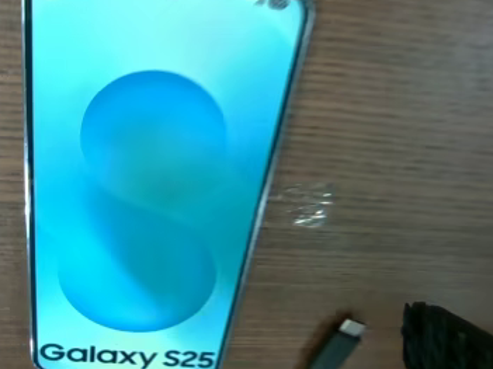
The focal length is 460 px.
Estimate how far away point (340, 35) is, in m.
0.127
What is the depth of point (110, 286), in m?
0.151
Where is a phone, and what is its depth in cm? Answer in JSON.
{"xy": [165, 44], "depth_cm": 11.6}
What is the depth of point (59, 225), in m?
0.138
